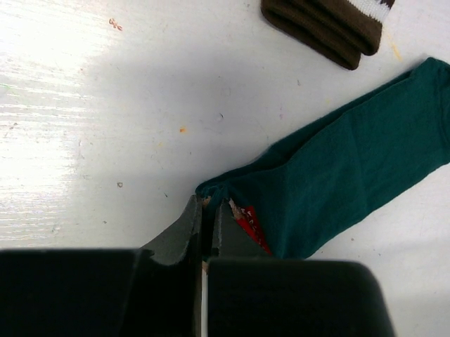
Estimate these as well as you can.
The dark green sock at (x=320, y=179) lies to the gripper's right.
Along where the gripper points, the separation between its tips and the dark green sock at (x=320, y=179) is 25 mm.
